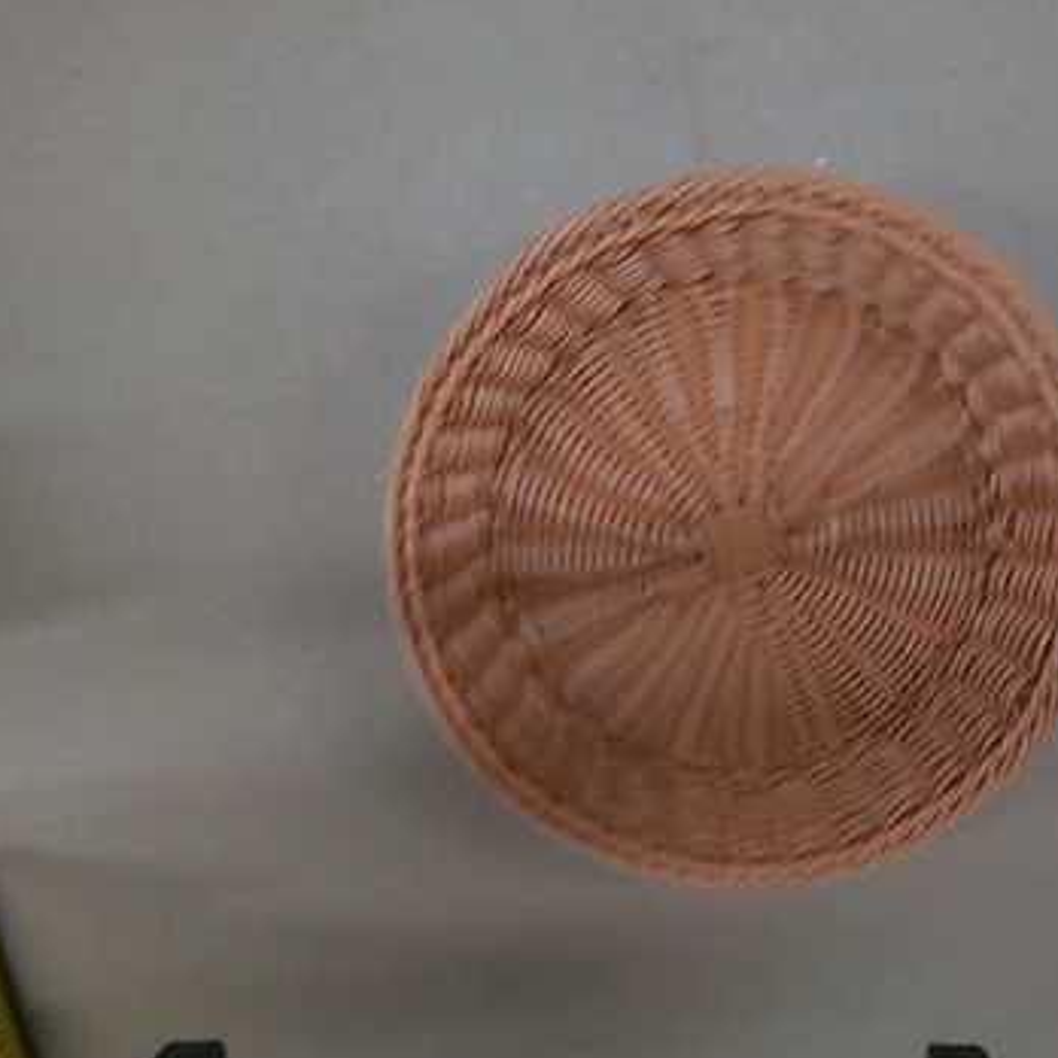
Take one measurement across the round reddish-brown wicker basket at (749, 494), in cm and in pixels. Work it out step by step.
Physical size ≈ 28.8 cm
Edge pixels: (750, 171), (750, 883)
Size in the image = 883 − 171 = 712 px
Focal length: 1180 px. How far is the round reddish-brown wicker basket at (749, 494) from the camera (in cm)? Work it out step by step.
Depth = focal length × physical size / size in the image = 1180 × 28.8 / 712 = 47.7 cm
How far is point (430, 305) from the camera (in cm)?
49.7
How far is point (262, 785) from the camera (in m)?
0.567
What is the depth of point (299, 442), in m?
0.516
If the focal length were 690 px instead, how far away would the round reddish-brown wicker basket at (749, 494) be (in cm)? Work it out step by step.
Depth = focal length × physical size / size in the image = 690 × 28.8 / 712 = 27.9 cm
